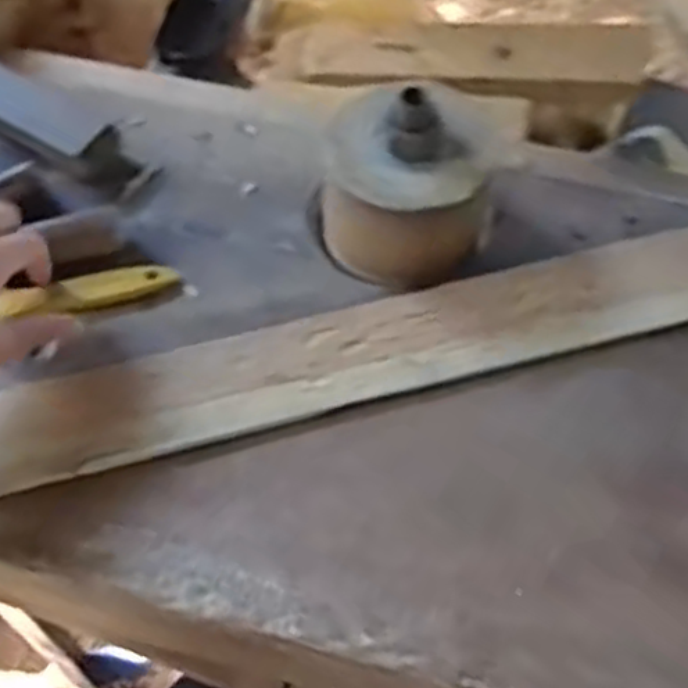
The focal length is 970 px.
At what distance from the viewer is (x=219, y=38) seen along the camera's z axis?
842 millimetres

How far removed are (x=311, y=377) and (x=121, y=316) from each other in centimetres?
13.0

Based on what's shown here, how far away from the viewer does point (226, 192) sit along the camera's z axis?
0.644 metres

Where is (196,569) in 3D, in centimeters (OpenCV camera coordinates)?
(-8.0, 12.2, 51.2)

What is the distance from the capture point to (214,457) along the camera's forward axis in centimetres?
54.1

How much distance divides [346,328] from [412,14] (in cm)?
32.7

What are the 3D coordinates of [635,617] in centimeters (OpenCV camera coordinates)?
(14.6, 13.9, 49.7)

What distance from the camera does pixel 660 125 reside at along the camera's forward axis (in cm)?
79.5

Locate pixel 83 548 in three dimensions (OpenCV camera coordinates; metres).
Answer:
(-0.144, 0.113, 0.520)

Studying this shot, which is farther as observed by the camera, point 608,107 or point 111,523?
point 608,107

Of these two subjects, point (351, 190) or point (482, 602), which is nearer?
point (482, 602)

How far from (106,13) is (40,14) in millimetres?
74

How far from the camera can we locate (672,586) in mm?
510

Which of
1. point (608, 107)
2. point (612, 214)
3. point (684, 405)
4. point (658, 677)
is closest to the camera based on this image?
point (658, 677)

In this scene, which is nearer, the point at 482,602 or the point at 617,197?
the point at 482,602

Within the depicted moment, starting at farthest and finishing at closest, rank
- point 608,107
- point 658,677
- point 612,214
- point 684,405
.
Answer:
1. point 608,107
2. point 612,214
3. point 684,405
4. point 658,677

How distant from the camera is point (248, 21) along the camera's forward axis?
0.861 metres

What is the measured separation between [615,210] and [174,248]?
0.285m

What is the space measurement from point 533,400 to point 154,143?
0.313 meters

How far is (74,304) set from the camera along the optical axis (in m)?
0.602

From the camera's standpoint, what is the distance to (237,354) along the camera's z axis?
0.570 m

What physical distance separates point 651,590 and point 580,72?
0.416 m

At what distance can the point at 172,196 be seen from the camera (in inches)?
25.29
